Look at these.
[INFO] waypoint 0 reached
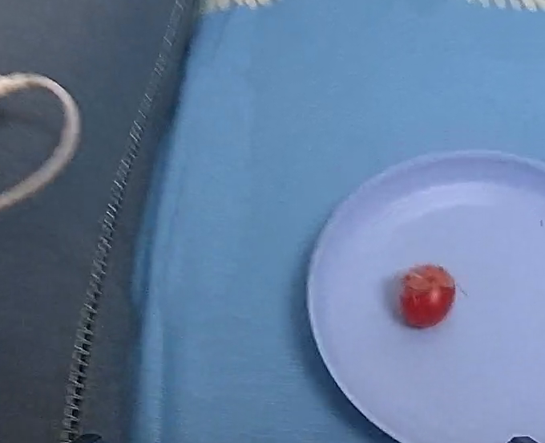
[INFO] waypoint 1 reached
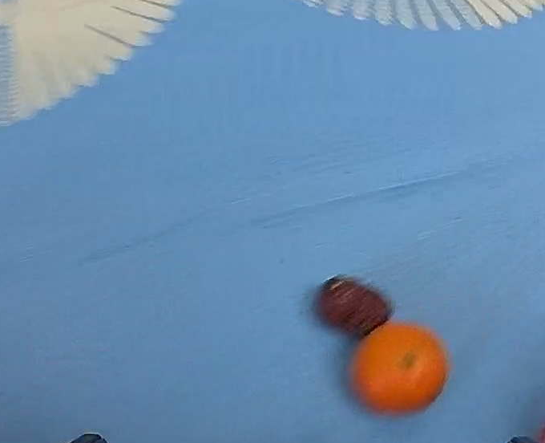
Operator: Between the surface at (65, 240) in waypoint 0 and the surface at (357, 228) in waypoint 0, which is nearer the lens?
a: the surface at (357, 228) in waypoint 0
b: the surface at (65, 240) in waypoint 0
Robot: b
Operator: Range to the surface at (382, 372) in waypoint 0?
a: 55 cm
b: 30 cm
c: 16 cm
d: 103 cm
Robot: b
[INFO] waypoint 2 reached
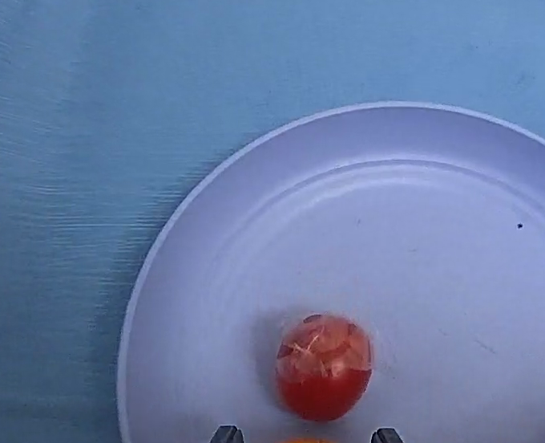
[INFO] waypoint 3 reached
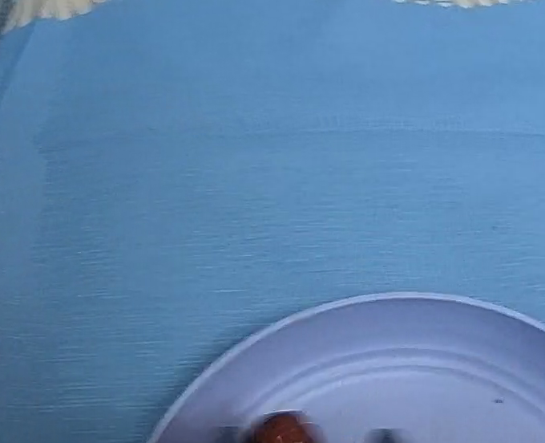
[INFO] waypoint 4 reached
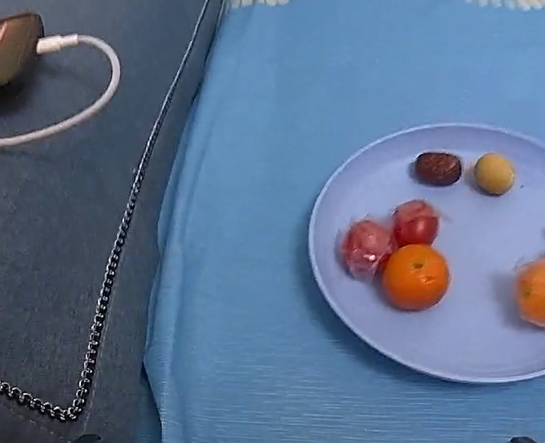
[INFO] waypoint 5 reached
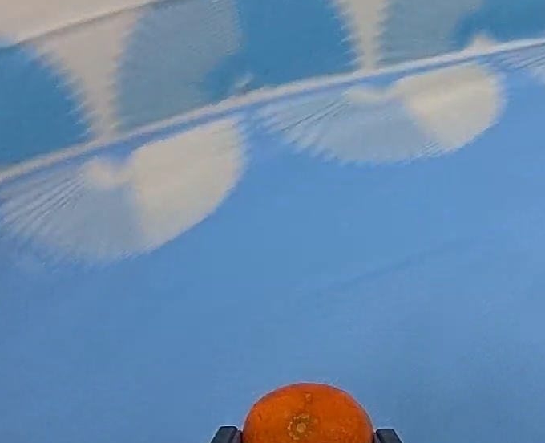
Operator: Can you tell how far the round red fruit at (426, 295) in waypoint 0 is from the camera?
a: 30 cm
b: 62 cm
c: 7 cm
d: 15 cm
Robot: a
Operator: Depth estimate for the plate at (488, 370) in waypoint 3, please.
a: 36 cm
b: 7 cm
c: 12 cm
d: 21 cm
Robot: d
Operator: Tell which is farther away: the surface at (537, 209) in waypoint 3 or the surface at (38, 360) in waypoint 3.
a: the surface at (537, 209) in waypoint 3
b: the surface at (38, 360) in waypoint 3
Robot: a
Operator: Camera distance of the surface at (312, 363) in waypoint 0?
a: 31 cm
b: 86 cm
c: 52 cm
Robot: a
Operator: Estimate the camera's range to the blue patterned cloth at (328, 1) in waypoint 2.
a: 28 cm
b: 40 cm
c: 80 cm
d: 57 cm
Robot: a
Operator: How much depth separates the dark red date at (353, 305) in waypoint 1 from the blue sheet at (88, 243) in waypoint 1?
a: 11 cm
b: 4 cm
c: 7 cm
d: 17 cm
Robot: b
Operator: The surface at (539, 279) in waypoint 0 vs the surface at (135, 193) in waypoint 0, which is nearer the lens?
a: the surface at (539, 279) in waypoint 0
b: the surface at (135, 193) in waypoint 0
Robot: a
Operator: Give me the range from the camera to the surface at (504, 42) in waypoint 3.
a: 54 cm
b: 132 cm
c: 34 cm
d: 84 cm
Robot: c
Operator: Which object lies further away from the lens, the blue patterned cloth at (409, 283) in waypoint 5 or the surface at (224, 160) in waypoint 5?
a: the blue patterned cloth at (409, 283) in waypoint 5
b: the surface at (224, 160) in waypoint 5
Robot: b
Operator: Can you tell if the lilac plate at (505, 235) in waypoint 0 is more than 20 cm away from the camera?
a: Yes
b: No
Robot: a
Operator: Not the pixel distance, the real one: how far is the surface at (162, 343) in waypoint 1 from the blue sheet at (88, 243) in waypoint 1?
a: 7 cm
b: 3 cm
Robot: a
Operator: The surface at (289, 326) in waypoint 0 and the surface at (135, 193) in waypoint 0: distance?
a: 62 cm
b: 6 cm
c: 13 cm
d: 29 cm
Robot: c
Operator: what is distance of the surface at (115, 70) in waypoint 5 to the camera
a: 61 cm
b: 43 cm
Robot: a
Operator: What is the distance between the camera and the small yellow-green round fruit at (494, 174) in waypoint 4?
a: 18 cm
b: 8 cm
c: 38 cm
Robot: c
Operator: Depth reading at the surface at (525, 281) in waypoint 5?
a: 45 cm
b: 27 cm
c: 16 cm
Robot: a
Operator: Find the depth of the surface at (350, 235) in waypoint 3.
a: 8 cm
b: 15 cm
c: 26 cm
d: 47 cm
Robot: c
